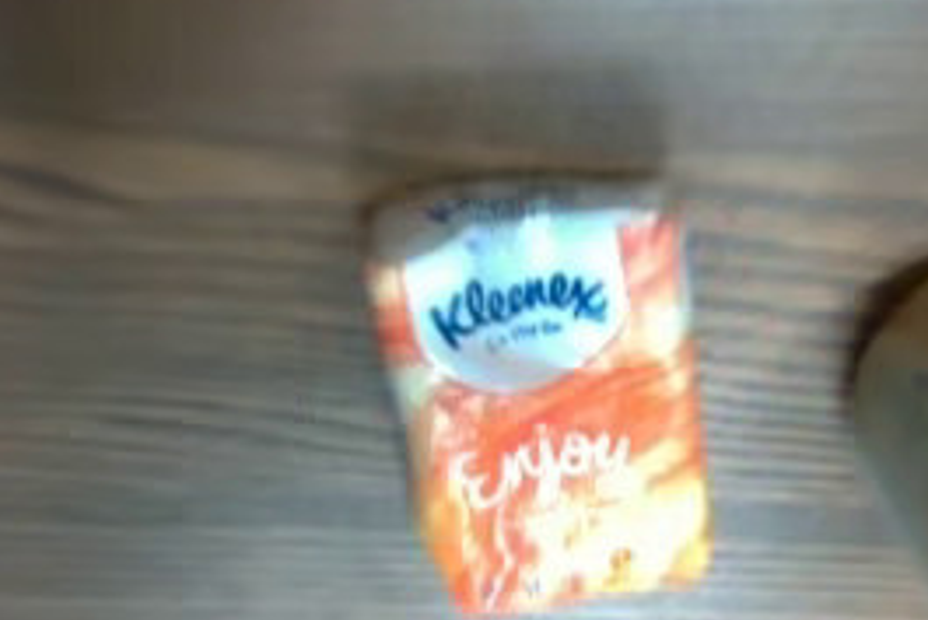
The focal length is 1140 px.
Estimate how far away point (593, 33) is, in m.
0.194
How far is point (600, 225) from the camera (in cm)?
17.9
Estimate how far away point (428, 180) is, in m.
0.201
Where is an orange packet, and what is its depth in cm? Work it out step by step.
Location: (527, 271)
Edge pixels: (399, 410), (691, 371)
Size in the image = sqrt((691 - 399)**2 + (410 - 371)**2) = 295 px
Real size ~ 5.0 cm
Depth = focal length * real size / size in the image = 1140 * 5.0 / 295 = 19.3 cm
